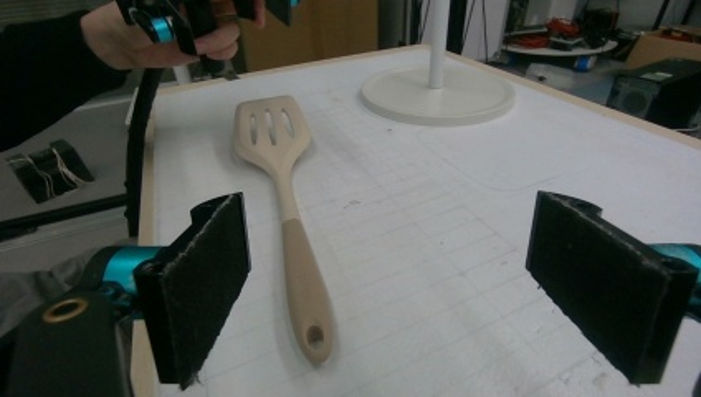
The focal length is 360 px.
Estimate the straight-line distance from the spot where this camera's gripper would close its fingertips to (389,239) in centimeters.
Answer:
16.3

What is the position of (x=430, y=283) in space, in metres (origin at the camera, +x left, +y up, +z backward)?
(-0.053, -0.056, -0.235)

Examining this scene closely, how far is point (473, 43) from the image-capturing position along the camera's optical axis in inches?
89.06

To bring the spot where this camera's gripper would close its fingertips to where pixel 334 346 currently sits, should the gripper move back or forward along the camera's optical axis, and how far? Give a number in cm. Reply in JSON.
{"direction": "forward", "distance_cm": 9.0}

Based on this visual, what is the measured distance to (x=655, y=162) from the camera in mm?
338

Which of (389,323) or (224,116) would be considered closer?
(389,323)

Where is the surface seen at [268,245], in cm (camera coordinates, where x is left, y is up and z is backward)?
(6.2, -3.6, -27.2)

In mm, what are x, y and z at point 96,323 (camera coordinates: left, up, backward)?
(38, -19, -53)

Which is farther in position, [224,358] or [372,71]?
[372,71]

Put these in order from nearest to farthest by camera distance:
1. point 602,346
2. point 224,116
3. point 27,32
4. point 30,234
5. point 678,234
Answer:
1. point 602,346
2. point 678,234
3. point 27,32
4. point 224,116
5. point 30,234

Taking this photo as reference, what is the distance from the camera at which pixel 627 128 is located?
39.9 centimetres

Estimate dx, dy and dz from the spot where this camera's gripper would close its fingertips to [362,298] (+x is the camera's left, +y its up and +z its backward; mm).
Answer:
(1, -57, -116)

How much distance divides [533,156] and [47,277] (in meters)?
0.535

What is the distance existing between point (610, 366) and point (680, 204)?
0.185 metres

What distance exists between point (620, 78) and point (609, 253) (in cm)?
181.1

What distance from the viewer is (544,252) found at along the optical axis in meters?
0.093

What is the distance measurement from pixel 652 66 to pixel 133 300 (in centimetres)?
202.3

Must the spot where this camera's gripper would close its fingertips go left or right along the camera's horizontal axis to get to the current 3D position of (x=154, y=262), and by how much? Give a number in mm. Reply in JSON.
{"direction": "left", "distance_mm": 43}

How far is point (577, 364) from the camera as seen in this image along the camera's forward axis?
0.612 ft

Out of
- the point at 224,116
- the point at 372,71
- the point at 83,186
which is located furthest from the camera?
the point at 83,186

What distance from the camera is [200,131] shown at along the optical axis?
44.9cm

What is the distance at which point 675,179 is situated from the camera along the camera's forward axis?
12.41 inches

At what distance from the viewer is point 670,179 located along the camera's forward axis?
0.316 metres

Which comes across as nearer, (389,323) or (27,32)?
(389,323)

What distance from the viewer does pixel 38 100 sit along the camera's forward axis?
36.1 centimetres

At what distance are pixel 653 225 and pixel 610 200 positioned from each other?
0.035 meters
